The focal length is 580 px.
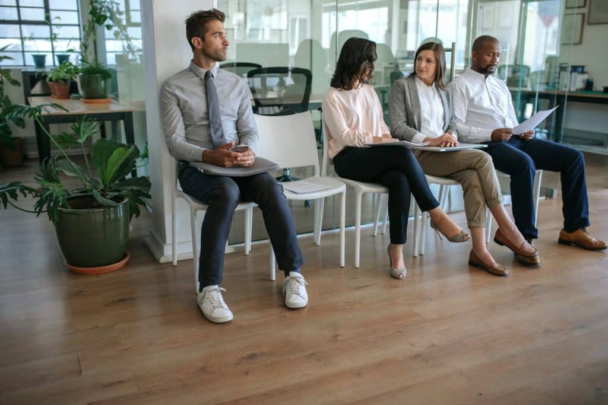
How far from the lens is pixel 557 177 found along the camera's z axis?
4695 mm

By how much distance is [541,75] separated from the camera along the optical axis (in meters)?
4.38

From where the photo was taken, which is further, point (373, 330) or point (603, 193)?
point (603, 193)

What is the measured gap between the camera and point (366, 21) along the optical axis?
3.73 meters

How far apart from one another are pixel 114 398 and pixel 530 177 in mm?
2470

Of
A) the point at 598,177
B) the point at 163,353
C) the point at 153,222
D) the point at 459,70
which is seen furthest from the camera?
the point at 598,177

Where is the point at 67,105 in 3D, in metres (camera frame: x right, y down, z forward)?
(-1.81, -0.74, 4.46)

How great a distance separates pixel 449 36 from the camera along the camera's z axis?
159 inches

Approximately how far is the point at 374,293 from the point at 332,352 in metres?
0.64

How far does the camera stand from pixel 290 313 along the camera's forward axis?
2.59 meters

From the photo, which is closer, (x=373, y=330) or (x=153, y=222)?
(x=373, y=330)

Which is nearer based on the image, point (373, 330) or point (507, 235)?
point (373, 330)

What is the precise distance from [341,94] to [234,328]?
141 cm

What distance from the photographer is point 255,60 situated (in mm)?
3453

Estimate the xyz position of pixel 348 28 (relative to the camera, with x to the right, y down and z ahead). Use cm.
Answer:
(28, -110, 367)

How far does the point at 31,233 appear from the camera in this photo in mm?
3752

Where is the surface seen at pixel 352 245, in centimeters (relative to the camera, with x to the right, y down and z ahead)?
(30, 26, 354)

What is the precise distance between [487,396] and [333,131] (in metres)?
1.63

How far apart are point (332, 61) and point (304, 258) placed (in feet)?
4.19

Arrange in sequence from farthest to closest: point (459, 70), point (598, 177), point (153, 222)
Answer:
point (598, 177)
point (459, 70)
point (153, 222)

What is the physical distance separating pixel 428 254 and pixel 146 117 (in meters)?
1.84

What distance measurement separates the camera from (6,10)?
649cm

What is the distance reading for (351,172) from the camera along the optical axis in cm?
312
